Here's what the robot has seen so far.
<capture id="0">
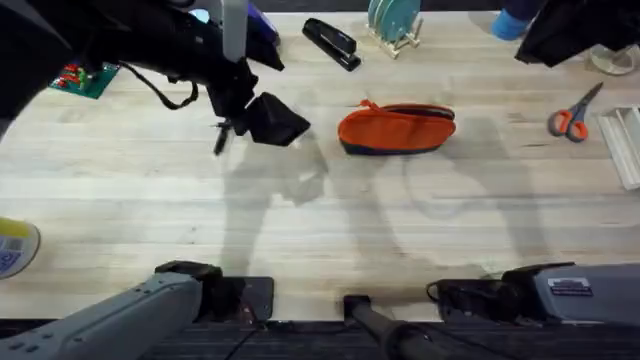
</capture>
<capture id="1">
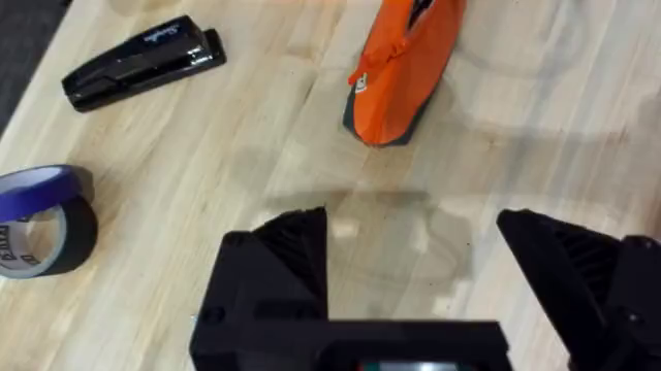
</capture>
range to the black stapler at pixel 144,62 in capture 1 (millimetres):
399
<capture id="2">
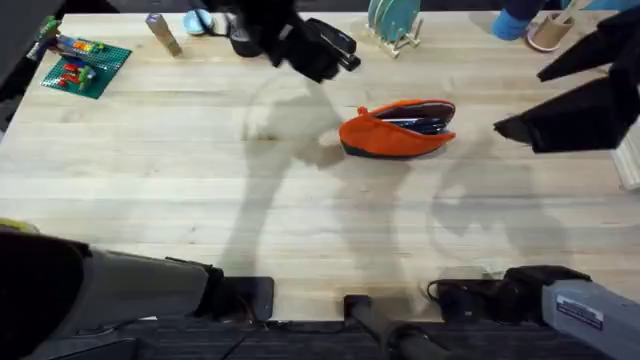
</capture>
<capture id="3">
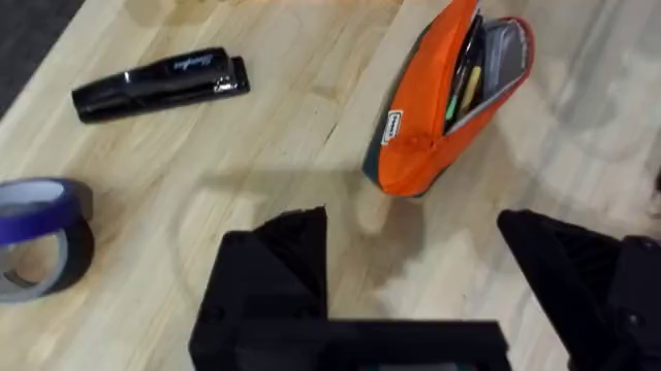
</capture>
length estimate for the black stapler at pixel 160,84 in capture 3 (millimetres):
173
